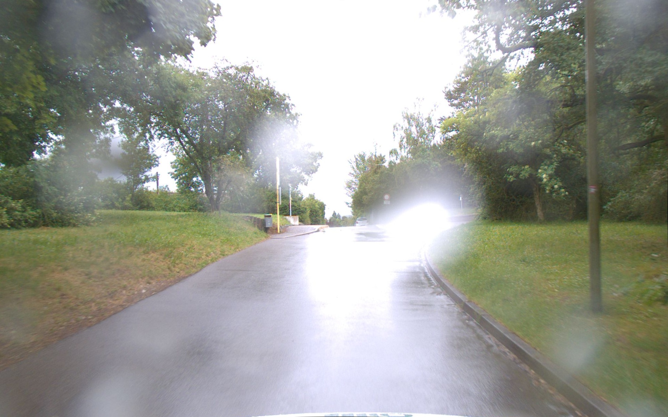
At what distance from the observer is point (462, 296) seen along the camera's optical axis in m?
8.39

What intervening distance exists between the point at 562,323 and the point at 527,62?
7.82 metres

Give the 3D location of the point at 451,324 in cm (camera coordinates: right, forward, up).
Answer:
(138, 689, -139)

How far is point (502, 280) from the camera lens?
28.1ft

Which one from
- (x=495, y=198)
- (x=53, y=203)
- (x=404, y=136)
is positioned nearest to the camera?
(x=53, y=203)

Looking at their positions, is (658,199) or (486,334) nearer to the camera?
(486,334)

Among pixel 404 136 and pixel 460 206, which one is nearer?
pixel 460 206

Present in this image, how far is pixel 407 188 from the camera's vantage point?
5482 cm

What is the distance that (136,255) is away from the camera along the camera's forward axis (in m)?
11.3

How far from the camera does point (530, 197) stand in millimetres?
23216

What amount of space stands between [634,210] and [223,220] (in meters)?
15.2

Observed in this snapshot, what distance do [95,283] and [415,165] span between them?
1625 inches

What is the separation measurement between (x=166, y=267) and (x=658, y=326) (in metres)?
8.77

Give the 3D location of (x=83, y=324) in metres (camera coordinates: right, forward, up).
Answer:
(-3.19, 7.01, -1.42)

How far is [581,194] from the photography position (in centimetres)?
2430

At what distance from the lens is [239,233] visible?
19.8m

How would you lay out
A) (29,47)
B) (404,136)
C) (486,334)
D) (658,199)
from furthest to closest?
(404,136), (658,199), (29,47), (486,334)

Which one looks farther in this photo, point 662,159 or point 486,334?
point 662,159

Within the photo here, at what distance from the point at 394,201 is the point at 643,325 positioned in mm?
49743

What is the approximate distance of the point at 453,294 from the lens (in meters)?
9.23

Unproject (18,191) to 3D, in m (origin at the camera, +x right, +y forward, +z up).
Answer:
(-9.50, 16.64, 0.38)

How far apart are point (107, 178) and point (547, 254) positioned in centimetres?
3883

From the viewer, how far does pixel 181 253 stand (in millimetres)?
12856
